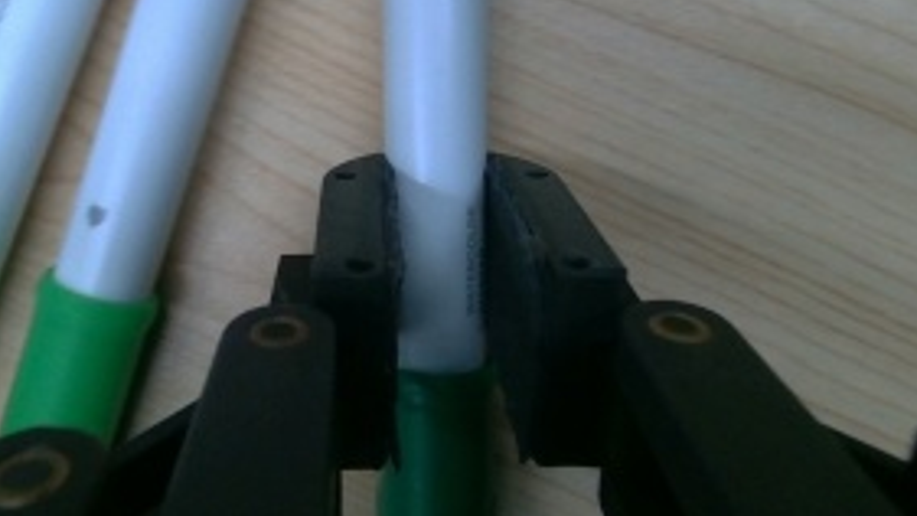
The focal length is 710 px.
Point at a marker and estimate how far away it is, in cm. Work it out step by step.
Position in the image: (99, 305)
Endpoints: (112, 85), (208, 116)
Size in pixels = √((208 - 112)² + (116 - 85)²) = 101 px
Real size ≈ 1.4 cm
Distance = focal length × real size / size in pixels = 710 × 1.4 / 101 = 9.8 cm
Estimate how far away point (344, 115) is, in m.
0.111
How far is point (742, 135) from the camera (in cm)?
10.8
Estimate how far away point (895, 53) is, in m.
0.105
